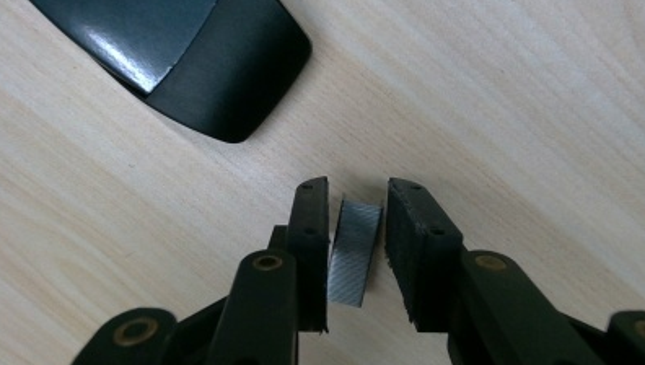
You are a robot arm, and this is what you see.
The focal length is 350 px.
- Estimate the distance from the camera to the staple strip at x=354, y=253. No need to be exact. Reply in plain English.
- Around 10 cm.
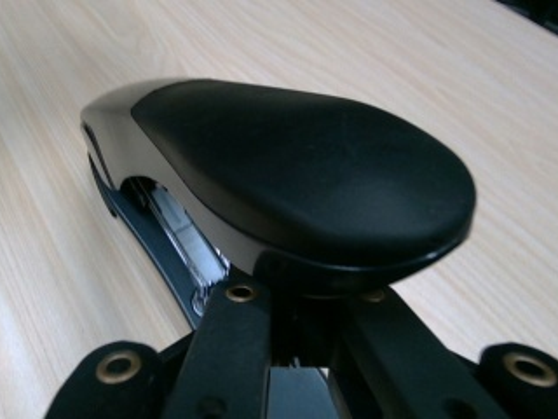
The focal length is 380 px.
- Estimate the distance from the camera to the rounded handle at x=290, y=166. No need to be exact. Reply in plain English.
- Around 7 cm.
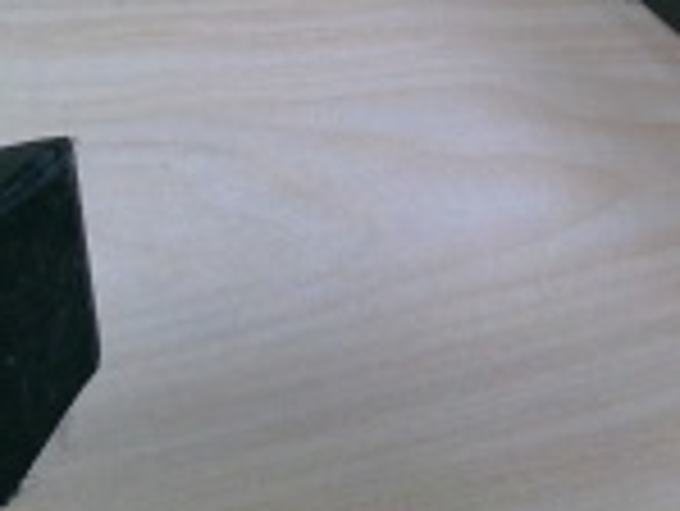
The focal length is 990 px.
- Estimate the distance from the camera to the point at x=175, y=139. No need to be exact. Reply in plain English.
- Around 20 cm.
